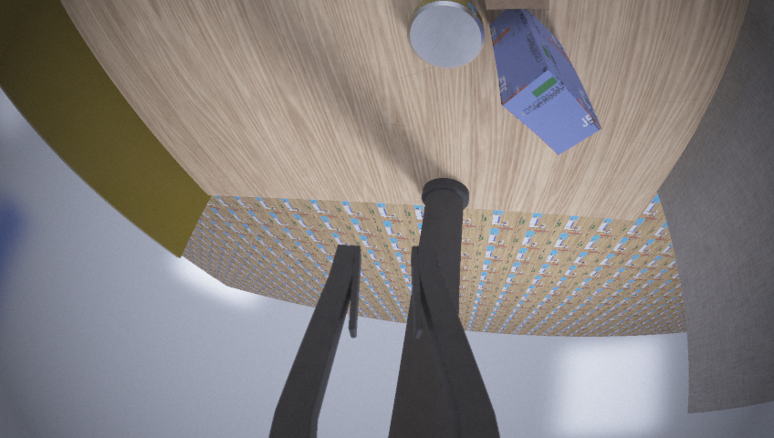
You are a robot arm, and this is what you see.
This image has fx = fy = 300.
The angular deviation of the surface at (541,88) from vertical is 90°.
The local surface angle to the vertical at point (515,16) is 0°.
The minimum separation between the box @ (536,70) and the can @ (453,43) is 0.007 meters.
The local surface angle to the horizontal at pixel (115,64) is 0°.
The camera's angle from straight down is 60°.
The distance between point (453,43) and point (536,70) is 0.142 meters.
